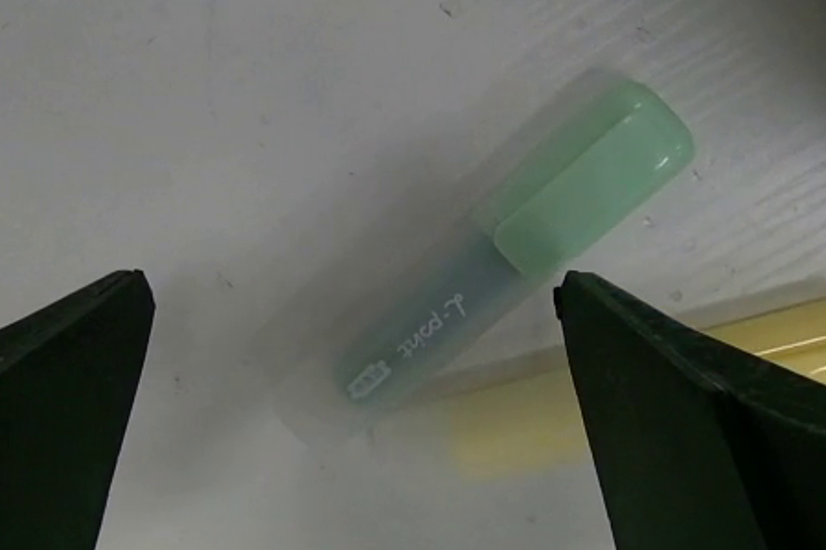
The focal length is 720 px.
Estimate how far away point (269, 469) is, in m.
0.202
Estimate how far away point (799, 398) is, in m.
0.081
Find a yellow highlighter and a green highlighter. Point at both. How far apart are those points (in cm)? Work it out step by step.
Yellow highlighter: at (514, 427), depth ≈ 17.8 cm
Green highlighter: at (624, 144), depth ≈ 14.8 cm
Gap across the image ≈ 6.9 cm
Depth gap = 17.8 − 14.8 = 3.0 cm
Distance = √(gap across the image² + depth gap²) = √(6.9² + 3.0²) = 7.5 cm
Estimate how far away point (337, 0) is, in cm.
16.1
